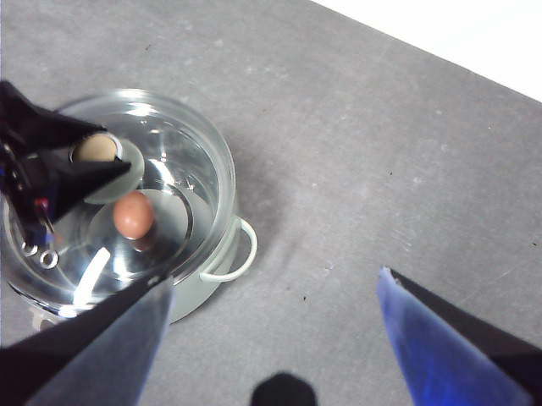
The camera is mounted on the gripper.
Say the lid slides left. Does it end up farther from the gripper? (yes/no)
yes
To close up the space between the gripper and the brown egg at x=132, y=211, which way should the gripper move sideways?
left
